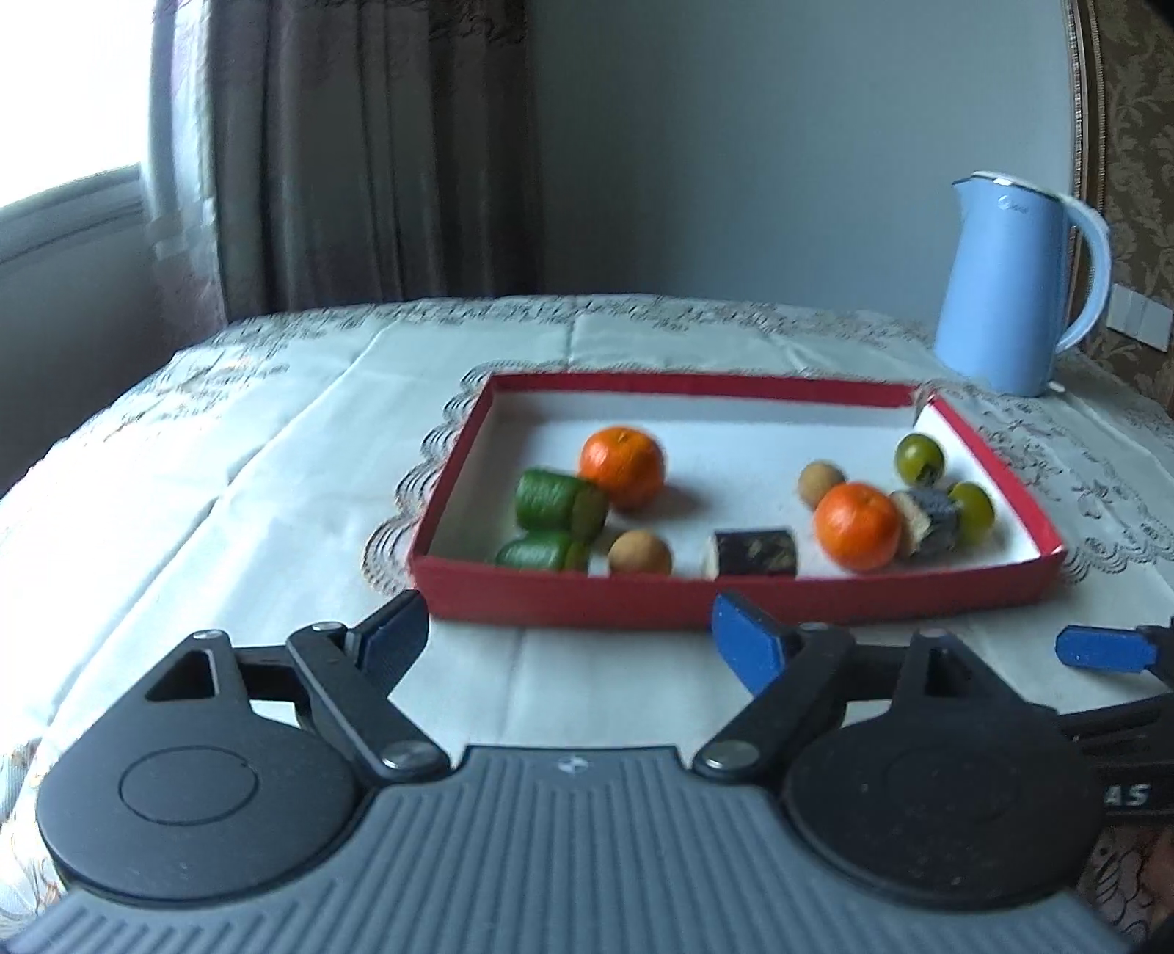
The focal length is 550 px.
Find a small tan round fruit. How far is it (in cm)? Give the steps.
Location: (637, 551)
Endpoints: (609, 551), (671, 553)
Span in the image = √((671 - 609)² + (553 - 551)²) = 62 px
Real span ≈ 2.7 cm
Depth = focal length · real span / span in the image = 550 · 2.7 / 62 = 24.0 cm
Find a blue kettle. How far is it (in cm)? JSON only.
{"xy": [1000, 326], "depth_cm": 42.5}
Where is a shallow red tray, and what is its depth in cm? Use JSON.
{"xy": [735, 435], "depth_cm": 34.5}
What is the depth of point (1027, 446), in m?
0.340
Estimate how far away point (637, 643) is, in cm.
20.8
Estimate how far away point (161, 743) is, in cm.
5.1
